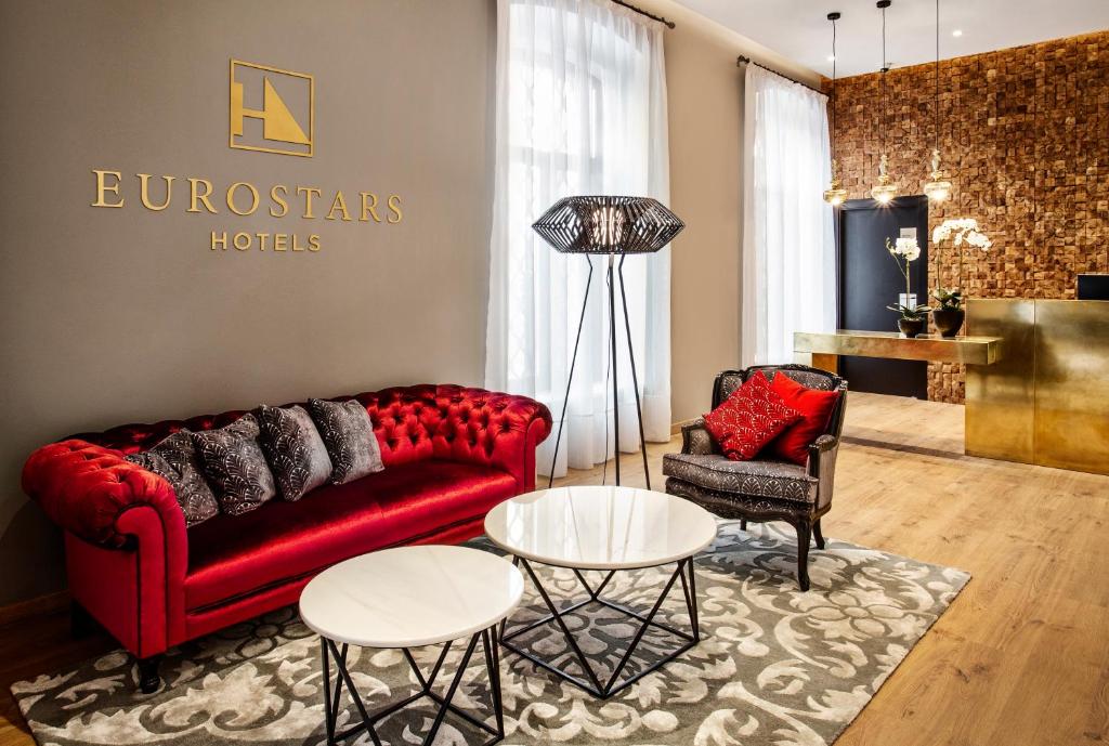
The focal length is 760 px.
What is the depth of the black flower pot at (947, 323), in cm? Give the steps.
Opposite edges: (931, 313), (964, 313)
Actual size ≈ 25.2 cm
Apparent size = 964 - 931 = 33 px
Depth = focal length × actual size / apparent size = 760 × 25.2 / 33 = 580.4 cm
